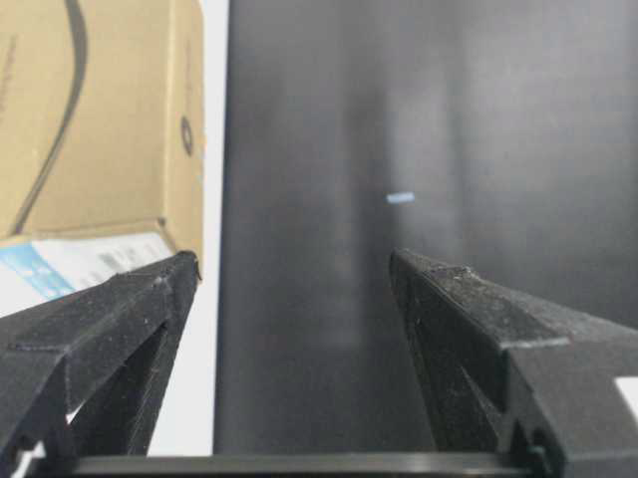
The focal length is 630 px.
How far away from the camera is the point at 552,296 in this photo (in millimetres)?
430

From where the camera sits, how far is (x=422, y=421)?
1.359ft

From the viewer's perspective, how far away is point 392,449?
410 mm
